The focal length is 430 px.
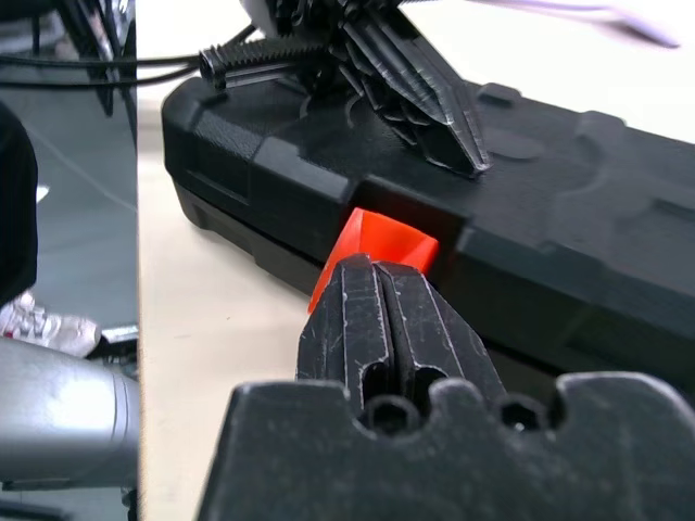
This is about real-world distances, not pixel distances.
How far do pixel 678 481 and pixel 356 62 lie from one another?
0.154 metres

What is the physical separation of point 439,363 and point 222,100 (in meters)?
0.151

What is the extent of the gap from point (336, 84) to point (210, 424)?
144 mm

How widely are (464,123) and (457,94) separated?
11 millimetres

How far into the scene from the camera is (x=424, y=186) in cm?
14.0

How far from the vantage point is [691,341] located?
11.3 cm

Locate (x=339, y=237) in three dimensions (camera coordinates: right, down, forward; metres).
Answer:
(-0.001, -0.007, 0.143)

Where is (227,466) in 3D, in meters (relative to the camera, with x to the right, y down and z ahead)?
(-0.011, 0.021, 0.042)

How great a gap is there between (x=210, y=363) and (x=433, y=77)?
130 millimetres

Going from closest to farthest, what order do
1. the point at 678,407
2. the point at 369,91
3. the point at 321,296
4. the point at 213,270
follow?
the point at 678,407 < the point at 321,296 < the point at 369,91 < the point at 213,270

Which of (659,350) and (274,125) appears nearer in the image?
(659,350)

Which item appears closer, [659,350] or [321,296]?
[321,296]

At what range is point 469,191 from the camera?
0.460ft

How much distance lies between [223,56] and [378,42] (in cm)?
5.5

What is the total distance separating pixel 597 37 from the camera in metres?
0.468

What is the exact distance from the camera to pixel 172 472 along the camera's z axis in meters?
0.132

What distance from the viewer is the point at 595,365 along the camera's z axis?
12.7 cm

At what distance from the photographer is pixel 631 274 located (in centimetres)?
12.2

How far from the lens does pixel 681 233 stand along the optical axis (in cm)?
13.8

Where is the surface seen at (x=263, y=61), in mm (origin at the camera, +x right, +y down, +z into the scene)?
(-29, -72, 156)

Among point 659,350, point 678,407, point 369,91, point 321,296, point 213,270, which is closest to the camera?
point 678,407

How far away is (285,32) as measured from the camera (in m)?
0.179

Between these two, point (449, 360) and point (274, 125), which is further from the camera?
point (274, 125)
